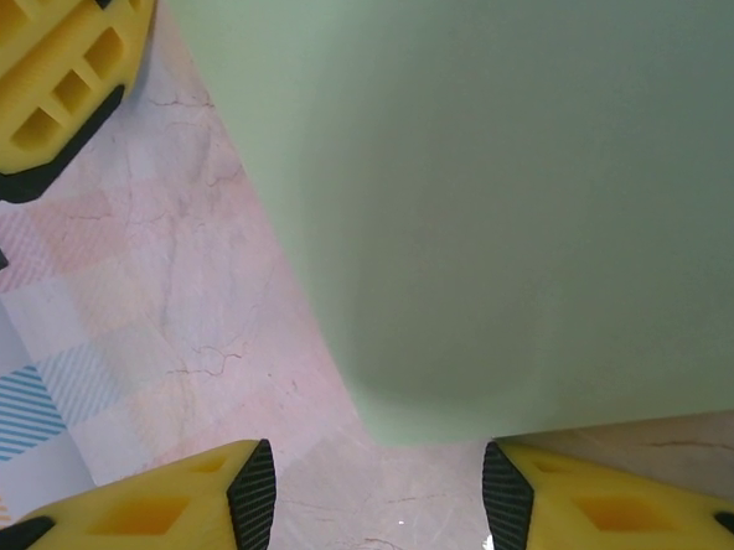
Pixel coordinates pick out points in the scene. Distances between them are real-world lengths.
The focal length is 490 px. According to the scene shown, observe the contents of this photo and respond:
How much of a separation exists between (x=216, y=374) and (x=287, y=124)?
106 mm

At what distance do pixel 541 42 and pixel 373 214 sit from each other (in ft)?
0.134

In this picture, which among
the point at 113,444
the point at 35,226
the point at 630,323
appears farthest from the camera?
the point at 113,444

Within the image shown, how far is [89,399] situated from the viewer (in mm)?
366

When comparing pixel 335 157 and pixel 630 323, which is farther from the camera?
pixel 335 157

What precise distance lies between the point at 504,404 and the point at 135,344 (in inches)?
7.66

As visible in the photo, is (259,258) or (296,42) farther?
(259,258)

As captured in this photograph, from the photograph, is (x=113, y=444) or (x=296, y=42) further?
(x=113, y=444)

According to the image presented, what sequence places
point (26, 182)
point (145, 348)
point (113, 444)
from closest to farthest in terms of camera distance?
point (26, 182) → point (145, 348) → point (113, 444)

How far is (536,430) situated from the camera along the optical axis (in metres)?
0.083

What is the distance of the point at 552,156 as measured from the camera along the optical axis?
6.5 centimetres

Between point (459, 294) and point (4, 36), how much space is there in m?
0.091

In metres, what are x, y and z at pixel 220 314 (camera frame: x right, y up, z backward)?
(-0.046, -0.012, -0.153)

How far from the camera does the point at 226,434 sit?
0.189 m

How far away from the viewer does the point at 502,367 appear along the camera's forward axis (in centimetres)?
8.3

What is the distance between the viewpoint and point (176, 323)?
182 mm

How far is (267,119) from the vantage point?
0.336 feet

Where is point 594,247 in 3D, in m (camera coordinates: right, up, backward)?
(0.031, 0.004, -0.065)

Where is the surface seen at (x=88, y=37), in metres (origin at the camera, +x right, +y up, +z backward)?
(-0.058, 0.049, -0.101)

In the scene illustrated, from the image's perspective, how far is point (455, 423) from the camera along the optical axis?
9.6cm

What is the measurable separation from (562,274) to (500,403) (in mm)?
29

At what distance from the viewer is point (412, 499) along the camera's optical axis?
11.7 cm
